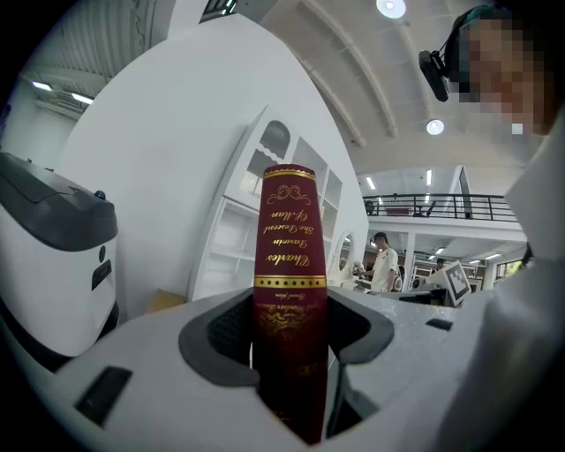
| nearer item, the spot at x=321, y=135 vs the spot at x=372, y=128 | The spot at x=321, y=135 |
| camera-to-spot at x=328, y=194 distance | 130 centimetres |
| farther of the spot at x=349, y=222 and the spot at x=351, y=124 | The spot at x=351, y=124 |
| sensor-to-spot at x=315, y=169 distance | 116 centimetres |
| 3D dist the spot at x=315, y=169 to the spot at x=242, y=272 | 105 centimetres |
